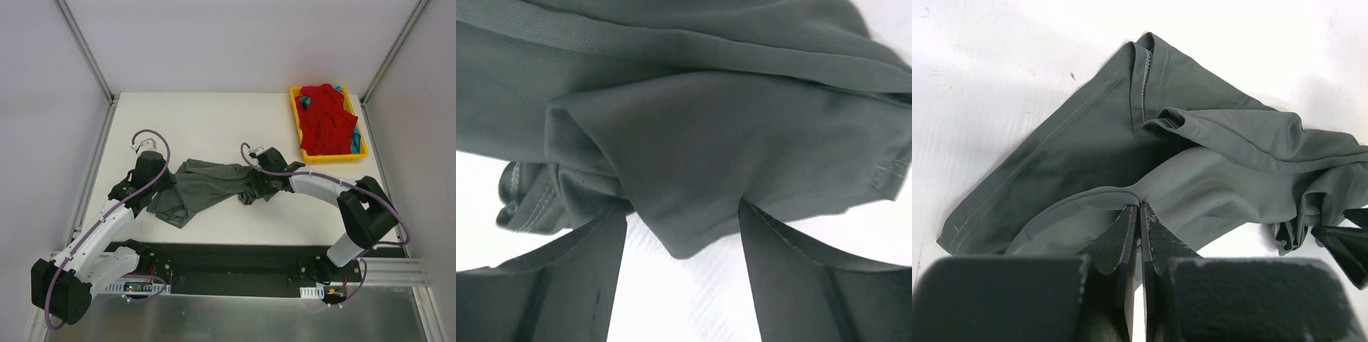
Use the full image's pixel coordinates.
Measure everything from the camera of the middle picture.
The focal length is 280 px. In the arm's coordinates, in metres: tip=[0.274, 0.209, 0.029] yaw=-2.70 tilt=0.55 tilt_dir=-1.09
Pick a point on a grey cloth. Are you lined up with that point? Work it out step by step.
Grey cloth: at (691, 164)
Going straight down, the gripper lands at: (682, 207)
Error right in the image ~ 0.005 m
Error up in the image ~ 0.027 m
Image right, in the arm's axes = (cos(yaw), sin(yaw)) = (cos(-2.70), sin(-2.70)) = (-0.904, -0.427)
Image up, in the arm's axes = (-sin(yaw), cos(yaw)) = (0.427, -0.904)
Move = error right * image right + error up * image up = 0.005 * (-0.904, -0.427) + 0.027 * (0.427, -0.904) = (0.007, -0.027) m
Goal = tip + move = (0.274, 0.209) + (0.007, -0.027) = (0.281, 0.182) m
Distance to move = sqrt(0.007**2 + (-0.027)**2) = 0.028 m
Lined up (within 0.02 m)? 0.028 >= 0.02, so no
